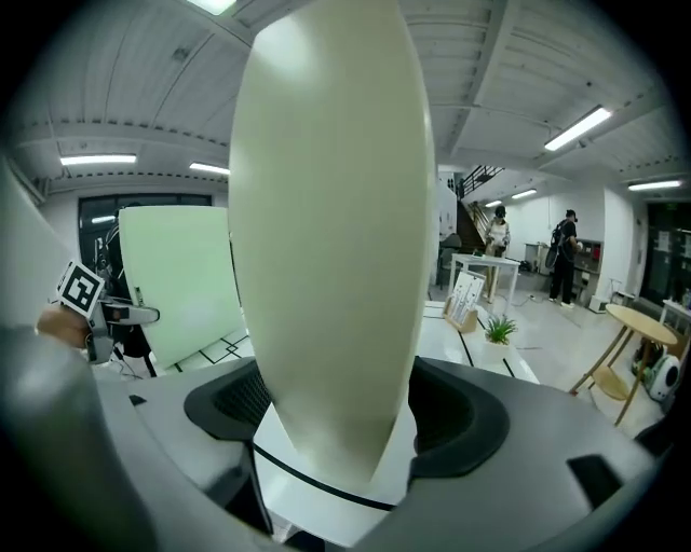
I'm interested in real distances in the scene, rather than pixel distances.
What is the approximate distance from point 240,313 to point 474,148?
14.397 ft

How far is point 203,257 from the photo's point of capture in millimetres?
312

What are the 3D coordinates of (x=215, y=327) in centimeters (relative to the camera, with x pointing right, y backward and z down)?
(-32.0, -34.3, 12.9)

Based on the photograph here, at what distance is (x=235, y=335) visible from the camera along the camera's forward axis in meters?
0.38

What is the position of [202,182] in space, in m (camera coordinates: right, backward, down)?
(-3.674, -3.153, -2.464)

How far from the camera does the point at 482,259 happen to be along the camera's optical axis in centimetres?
166.4

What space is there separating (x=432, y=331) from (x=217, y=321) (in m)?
0.55

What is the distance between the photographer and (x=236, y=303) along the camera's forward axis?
40.9 cm

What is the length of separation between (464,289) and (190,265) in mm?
653

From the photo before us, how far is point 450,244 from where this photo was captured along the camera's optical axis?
3.12m

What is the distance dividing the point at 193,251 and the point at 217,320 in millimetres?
179

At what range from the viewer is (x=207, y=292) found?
326mm

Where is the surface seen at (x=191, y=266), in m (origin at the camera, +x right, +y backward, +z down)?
(-0.332, -0.285, -0.021)

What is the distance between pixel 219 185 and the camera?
361.2 cm

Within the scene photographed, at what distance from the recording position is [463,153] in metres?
2.42

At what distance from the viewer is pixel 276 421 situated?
17.5 centimetres
